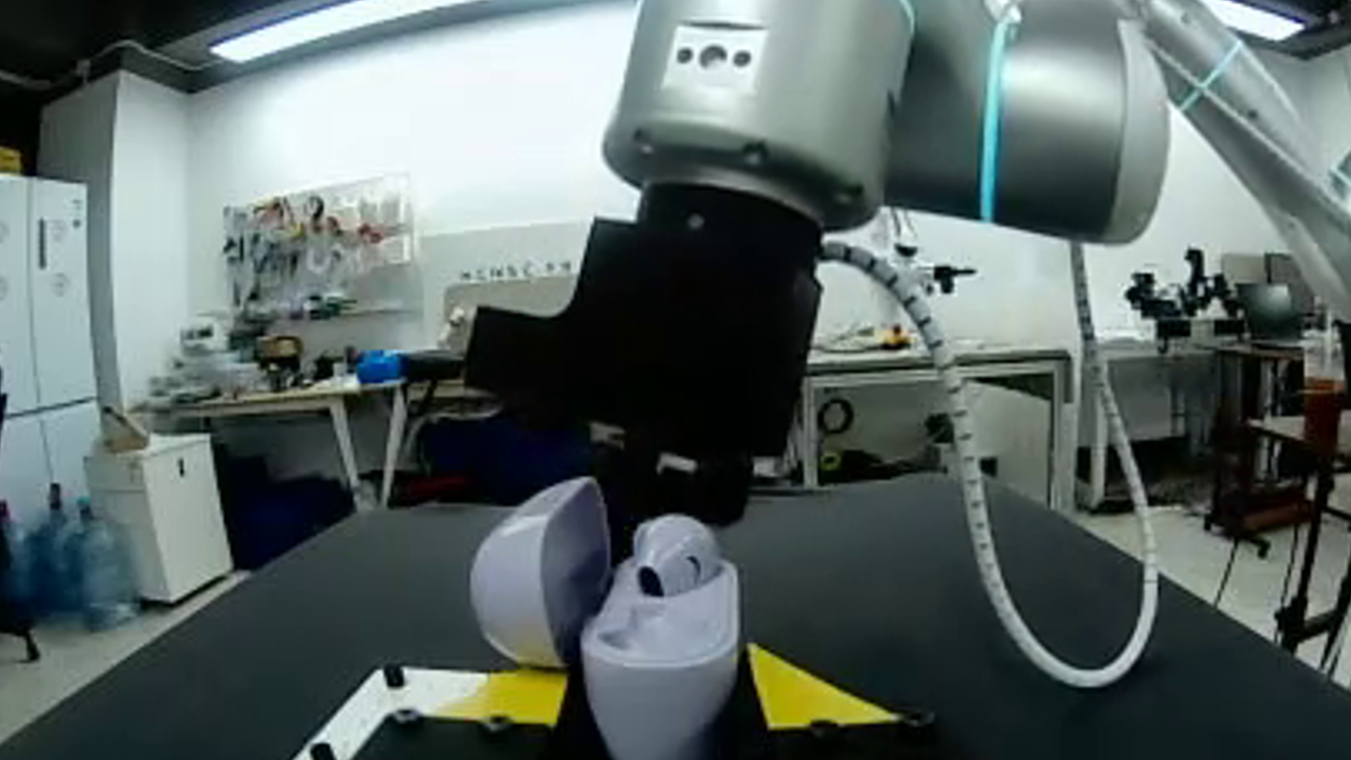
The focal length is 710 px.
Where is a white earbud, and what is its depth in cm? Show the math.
Position in the image: (672, 548)
Edges: (635, 559), (714, 549)
Apparent span = sqrt((714 - 635)**2 + (559 - 549)**2) = 80 px
Physical span ~ 1.4 cm
Depth = focal length * physical span / apparent span = 710 * 1.4 / 80 = 12.4 cm
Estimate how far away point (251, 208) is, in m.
3.148
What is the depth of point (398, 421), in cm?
263.7
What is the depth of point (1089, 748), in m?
0.237
